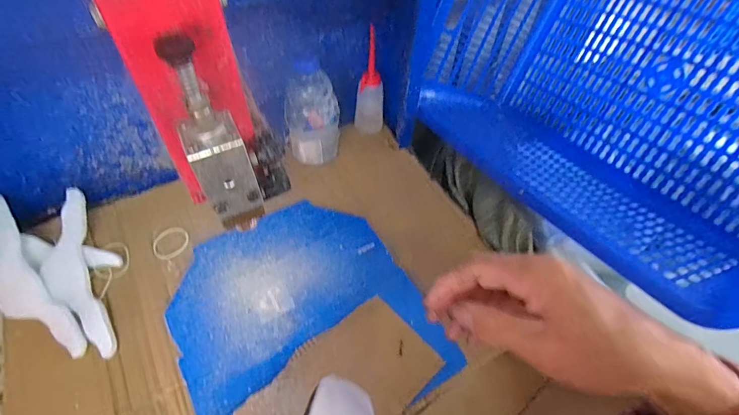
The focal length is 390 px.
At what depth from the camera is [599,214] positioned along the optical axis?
527 millimetres

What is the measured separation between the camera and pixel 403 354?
18.81 inches

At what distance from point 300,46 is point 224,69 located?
14.88 inches

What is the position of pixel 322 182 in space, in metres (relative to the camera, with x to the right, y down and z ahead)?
(-0.078, -0.042, 0.657)

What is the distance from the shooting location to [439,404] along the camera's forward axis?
0.46 metres

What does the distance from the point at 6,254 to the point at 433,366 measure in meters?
0.56

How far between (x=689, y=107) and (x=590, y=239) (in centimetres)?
28.5

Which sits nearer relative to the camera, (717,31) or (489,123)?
(717,31)

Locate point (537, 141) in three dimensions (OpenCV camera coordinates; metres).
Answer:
(0.304, -0.120, 0.715)

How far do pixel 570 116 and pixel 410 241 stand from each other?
373 millimetres

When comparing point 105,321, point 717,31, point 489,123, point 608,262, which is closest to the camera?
point 608,262

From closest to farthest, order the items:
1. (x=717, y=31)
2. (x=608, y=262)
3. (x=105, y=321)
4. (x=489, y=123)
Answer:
(x=608, y=262), (x=105, y=321), (x=717, y=31), (x=489, y=123)

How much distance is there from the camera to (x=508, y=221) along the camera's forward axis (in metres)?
0.56

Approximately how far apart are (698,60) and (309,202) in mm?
596

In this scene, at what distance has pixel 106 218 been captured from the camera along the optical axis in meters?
0.59

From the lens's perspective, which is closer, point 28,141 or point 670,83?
point 28,141

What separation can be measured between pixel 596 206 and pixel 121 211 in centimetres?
69.6

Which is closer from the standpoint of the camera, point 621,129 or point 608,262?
point 608,262

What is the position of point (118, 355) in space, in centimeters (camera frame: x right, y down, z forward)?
(-30.2, 17.8, 47.4)

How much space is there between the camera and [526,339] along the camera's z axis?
0.24 metres

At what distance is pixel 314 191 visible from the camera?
64.4 cm

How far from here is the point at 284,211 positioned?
600mm

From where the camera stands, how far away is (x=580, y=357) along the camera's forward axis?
22.4cm
